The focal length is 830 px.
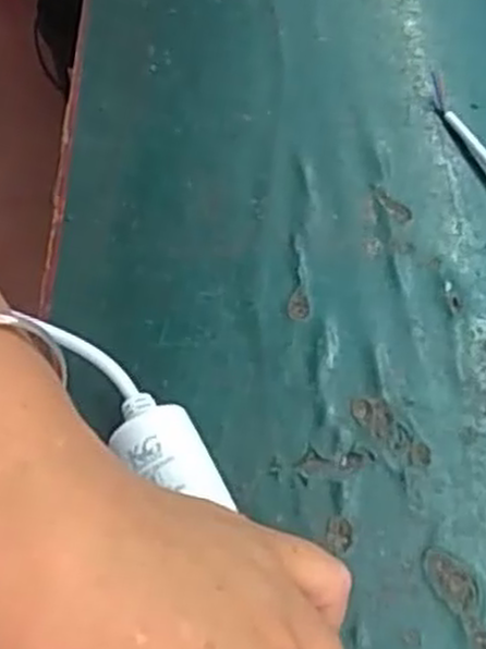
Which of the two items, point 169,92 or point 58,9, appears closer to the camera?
point 169,92

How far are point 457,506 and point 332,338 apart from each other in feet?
0.256

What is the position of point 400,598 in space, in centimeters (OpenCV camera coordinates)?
(5.2, 8.8, 28.0)

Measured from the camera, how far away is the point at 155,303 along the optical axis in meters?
0.340

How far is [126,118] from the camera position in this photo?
39.7 cm

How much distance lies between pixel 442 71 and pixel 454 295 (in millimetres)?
139

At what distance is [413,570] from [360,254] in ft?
0.429

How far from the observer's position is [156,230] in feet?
1.173

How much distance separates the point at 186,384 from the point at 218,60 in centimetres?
18.7

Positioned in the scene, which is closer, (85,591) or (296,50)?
(85,591)

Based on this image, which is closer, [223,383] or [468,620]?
[468,620]

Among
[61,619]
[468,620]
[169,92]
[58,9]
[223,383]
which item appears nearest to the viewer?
[61,619]

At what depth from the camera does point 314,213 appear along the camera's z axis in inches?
14.32

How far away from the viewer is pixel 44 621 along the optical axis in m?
0.201

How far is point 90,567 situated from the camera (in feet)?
0.682

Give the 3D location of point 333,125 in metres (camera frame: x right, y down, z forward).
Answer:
(0.044, -0.097, 0.392)

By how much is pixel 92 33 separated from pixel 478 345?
252mm

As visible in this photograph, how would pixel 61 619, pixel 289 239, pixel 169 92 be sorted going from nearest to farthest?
pixel 61 619 → pixel 289 239 → pixel 169 92

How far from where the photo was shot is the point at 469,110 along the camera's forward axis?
0.402 m

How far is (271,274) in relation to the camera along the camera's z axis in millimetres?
345

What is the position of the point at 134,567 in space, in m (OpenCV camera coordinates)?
(-0.026, 0.058, 0.213)

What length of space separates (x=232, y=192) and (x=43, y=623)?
213 mm

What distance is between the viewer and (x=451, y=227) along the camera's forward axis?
0.362 m
